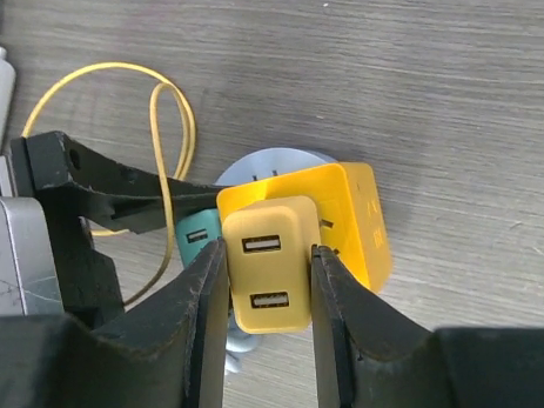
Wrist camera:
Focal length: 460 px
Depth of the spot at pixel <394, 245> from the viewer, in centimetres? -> Roughly 27.2 centimetres
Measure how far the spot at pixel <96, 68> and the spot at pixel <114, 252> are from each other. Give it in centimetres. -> Roughly 12.9 centimetres
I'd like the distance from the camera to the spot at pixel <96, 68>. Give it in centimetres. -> Roughly 31.7 centimetres
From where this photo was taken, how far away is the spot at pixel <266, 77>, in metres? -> Roughly 0.283 metres
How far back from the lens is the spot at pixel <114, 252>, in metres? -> Roughly 0.333 metres
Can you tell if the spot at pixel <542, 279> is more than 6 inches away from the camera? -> Yes
